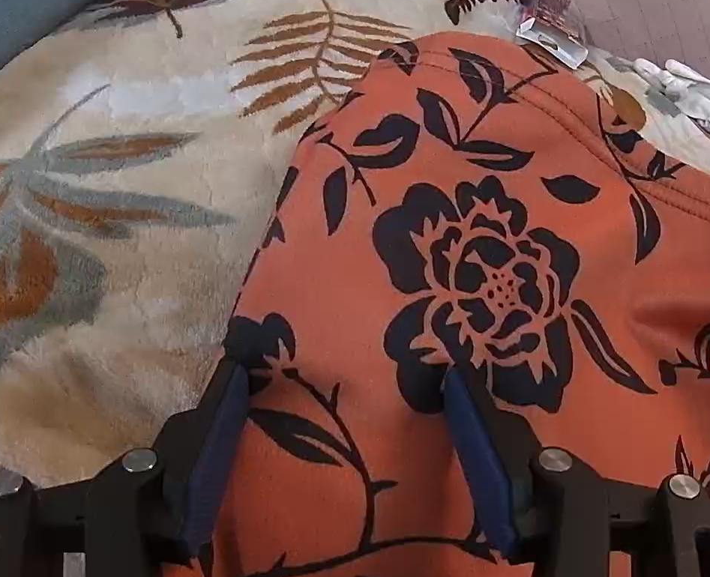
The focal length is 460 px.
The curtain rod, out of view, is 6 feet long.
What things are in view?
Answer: Floral orange fabric, leaf-patterned blanket, gripper jaws, small items at the top right
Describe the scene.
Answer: An orange cloth with a black flower and leaf print lies on a soft, cream blanket patterned with leaves. Two dark gripper fingers with blue inner pads reach in from the bottom. A few small items sit near the top right corner.
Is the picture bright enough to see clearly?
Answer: Yes, it's evenly lit
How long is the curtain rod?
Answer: 6 feet
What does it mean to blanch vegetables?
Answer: Boil briefly, then cool in ice water
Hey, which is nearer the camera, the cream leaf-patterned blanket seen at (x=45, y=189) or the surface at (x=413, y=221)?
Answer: The surface at (x=413, y=221).
